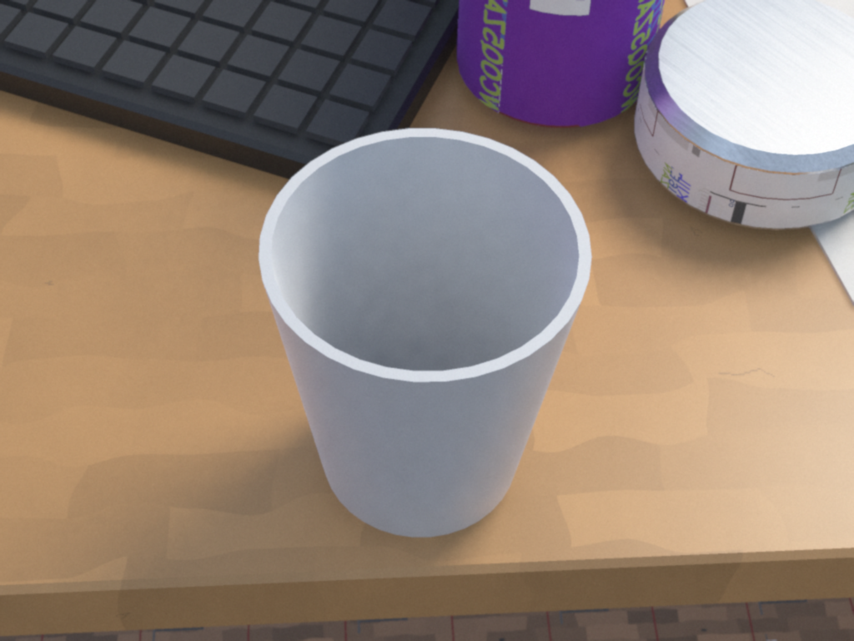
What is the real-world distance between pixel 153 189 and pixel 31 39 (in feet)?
0.238

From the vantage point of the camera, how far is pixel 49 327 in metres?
0.466

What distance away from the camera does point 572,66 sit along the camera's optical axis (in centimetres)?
49.2

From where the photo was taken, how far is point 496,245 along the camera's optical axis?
408mm

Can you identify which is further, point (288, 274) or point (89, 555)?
point (89, 555)

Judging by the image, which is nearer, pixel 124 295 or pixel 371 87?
pixel 124 295

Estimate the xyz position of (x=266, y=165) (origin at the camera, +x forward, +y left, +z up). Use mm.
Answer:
(502, 54, 52)

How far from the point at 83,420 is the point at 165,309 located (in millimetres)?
46

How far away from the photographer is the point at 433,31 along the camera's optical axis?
531mm

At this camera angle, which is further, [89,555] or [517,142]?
[517,142]

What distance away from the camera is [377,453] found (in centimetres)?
38.0

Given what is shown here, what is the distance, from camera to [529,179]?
386 mm

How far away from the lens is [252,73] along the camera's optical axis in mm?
514

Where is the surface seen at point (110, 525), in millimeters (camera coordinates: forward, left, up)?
(423, 89, -58)

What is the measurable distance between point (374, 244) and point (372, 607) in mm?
104

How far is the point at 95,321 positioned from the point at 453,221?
0.418 ft

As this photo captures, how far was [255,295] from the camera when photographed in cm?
47.5
